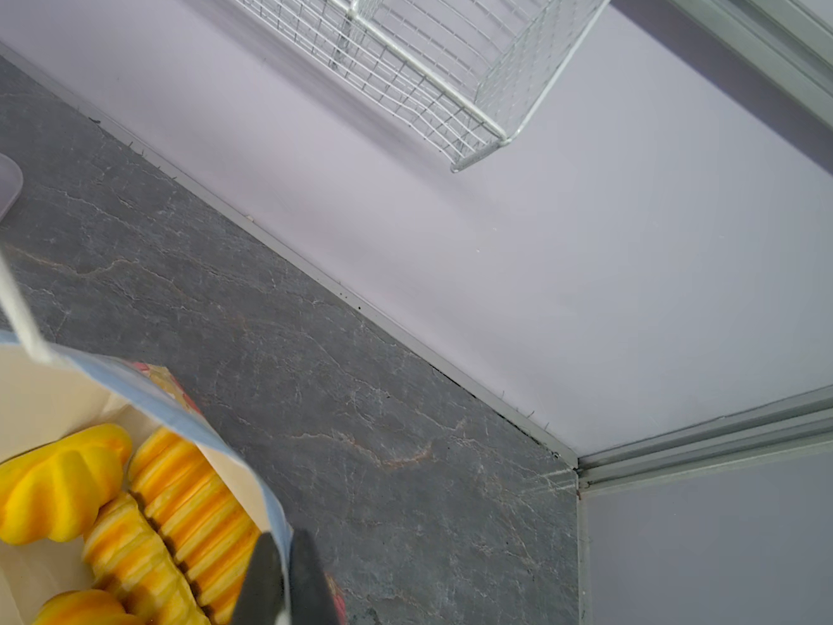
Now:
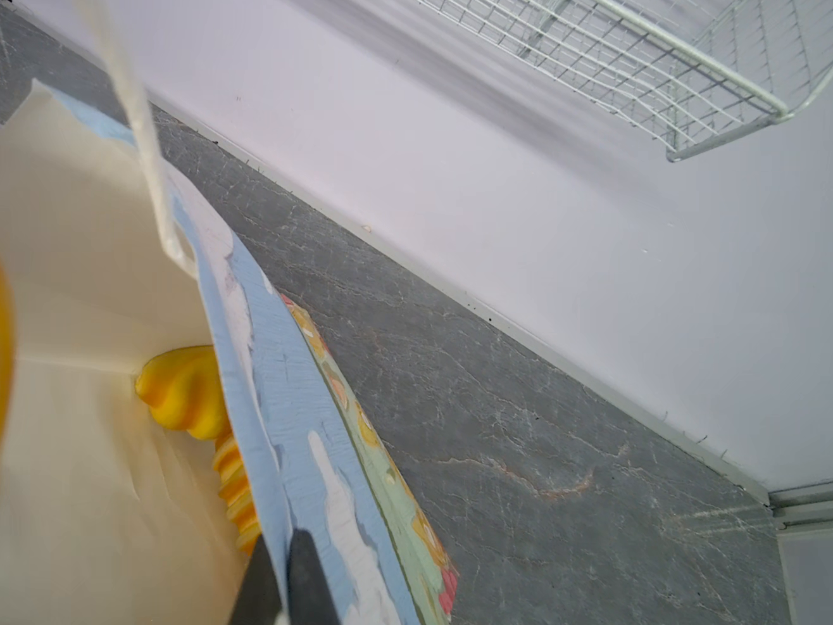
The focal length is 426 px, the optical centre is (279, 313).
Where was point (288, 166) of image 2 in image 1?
[172, 151]
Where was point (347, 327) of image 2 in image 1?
[217, 312]
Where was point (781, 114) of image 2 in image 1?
[503, 139]
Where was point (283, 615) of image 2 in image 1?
on the gripper
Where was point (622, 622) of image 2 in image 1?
[440, 570]
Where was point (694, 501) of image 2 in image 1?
[514, 466]
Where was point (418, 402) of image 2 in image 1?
[278, 382]
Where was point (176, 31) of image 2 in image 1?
[50, 1]
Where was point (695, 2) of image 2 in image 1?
[497, 34]
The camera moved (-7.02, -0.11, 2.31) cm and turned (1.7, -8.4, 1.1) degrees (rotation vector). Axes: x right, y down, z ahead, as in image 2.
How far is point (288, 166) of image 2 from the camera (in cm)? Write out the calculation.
Match in image 1: (172, 151)
Lens distortion: small, but non-square pixels can throw off triangulation
Estimated depth: about 53.4 cm
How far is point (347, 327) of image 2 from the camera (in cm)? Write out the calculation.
Match in image 1: (217, 312)
Lens distortion: small
Corrected for the turn = (217, 312) rotated by (-1.7, 8.4, -1.1) degrees = (280, 325)
Parallax in x = 280 - 347 = -67 px
Pixels from centre = 280 - 279 = 1 px
Depth = (focal length * move right - pixels from centre * move ahead) / parallax = (426 * (-7.02) - 1 * 2.31) / (-67) = (-2990.52 - 2.31) / (-67) = -2992.83 / (-67) = 44.7 cm
